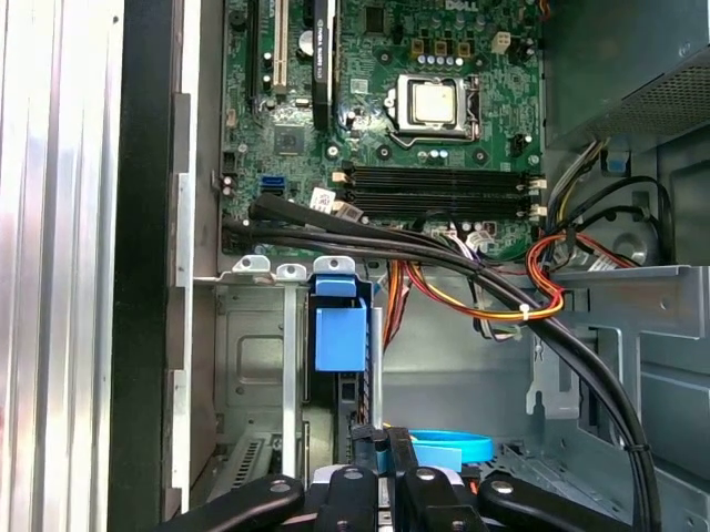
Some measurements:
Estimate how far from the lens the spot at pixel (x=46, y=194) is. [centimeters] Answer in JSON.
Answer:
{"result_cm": 32.5}
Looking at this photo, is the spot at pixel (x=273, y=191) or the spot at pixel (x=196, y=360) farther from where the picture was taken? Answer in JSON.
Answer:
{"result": "spot at pixel (x=273, y=191)"}
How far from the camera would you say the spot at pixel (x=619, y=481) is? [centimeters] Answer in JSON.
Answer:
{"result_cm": 25.1}
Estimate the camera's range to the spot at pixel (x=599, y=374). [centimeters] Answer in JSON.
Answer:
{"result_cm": 23.1}
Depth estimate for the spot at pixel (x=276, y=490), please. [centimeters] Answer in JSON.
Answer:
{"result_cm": 10.1}
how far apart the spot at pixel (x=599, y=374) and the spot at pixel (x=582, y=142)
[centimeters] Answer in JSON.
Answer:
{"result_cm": 19.5}
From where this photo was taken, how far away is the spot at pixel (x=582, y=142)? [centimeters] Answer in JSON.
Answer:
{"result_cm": 33.9}
